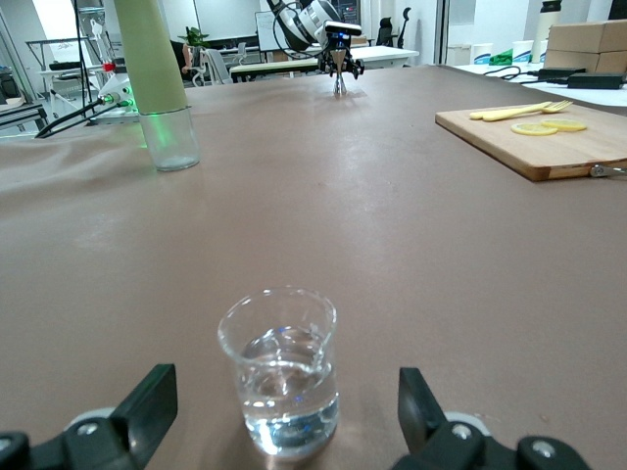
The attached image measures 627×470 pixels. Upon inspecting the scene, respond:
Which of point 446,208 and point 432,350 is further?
point 446,208

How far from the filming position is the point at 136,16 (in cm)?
47.8

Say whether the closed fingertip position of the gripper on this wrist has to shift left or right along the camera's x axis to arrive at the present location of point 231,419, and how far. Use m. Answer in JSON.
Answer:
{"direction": "left", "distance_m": 0.030}

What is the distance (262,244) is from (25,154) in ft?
2.205

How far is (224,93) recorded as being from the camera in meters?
1.340

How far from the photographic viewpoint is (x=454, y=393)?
18.5 centimetres

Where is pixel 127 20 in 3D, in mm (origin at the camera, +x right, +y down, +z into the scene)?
(-240, -276, 478)

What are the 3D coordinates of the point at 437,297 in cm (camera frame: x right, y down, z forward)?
(8.1, 4.0, 25.2)

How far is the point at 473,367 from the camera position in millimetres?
198

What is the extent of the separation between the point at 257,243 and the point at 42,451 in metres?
0.244

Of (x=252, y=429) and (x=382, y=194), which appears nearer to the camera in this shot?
(x=252, y=429)

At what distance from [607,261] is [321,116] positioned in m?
0.664

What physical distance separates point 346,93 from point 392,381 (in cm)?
104.0

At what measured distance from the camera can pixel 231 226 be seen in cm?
37.3

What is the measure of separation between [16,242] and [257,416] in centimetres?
35.9

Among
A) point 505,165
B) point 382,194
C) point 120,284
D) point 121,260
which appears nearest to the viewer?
point 120,284

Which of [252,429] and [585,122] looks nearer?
[252,429]

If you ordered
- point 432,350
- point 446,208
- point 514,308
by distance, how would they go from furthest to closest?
point 446,208 > point 514,308 > point 432,350

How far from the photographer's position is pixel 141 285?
29.3cm

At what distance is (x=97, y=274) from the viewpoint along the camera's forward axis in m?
0.313

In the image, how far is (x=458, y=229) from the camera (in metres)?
0.332

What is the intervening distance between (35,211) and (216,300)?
33.5 centimetres

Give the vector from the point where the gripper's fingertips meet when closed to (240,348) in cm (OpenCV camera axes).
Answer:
(-3.2, 0.4, 5.4)

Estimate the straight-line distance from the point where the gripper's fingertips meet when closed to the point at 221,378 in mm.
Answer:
60

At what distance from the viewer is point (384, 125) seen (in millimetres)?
703

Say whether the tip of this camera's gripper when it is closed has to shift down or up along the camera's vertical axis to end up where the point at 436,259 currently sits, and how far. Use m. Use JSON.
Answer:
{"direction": "up", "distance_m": 0.042}

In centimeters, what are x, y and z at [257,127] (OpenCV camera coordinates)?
(-12.0, -22.3, 77.5)
